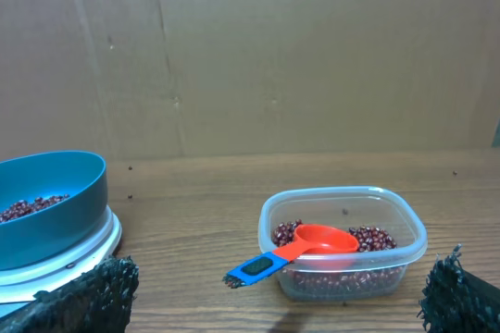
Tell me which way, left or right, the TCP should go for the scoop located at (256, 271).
left
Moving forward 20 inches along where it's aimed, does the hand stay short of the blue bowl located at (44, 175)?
no
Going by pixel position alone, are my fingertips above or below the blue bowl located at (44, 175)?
below
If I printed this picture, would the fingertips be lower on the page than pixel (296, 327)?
no
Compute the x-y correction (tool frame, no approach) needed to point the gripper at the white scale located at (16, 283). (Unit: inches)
left: 10.3 inches / down: 6.1 inches
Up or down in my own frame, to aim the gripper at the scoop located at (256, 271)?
down
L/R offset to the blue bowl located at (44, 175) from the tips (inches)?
left: 12.4 inches
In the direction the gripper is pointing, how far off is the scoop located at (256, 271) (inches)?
3.6 inches
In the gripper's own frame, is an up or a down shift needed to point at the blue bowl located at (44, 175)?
down
